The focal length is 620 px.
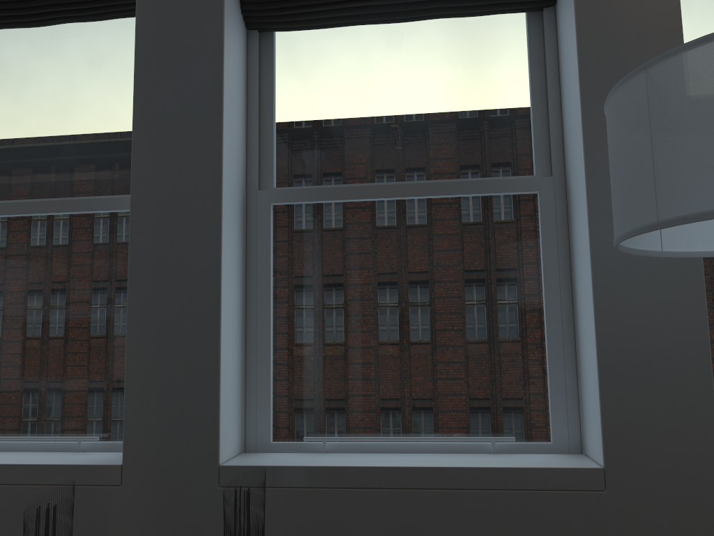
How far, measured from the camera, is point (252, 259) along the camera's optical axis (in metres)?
2.82

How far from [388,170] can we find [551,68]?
0.85 m

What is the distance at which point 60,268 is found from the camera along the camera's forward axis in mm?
2936

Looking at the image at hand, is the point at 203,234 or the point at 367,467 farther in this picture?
the point at 203,234

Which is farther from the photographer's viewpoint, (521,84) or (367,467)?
(521,84)

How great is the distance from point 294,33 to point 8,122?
4.94 ft

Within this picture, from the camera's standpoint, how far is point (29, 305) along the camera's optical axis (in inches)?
115

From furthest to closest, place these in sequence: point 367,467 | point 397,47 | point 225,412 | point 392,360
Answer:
point 397,47 > point 392,360 > point 225,412 > point 367,467

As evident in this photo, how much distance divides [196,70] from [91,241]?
38.1 inches

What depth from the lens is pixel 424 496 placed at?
90.1 inches

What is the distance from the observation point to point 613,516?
2.20 meters

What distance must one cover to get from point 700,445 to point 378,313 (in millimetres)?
1316

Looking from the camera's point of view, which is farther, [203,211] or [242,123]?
[242,123]

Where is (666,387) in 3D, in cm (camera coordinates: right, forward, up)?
(112, 223, -43)

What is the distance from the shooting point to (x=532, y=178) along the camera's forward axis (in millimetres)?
2710

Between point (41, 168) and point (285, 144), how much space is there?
123 cm

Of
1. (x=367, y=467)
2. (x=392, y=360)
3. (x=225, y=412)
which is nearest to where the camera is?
(x=367, y=467)

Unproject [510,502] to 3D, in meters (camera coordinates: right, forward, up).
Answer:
(0.56, 2.25, -0.85)

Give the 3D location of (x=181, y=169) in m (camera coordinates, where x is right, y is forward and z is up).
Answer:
(-0.73, 2.56, 0.41)

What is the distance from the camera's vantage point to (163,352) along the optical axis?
2.47 metres

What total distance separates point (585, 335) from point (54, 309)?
93.5 inches

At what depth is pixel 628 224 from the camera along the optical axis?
1.40 meters

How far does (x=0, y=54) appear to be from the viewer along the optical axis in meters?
3.16
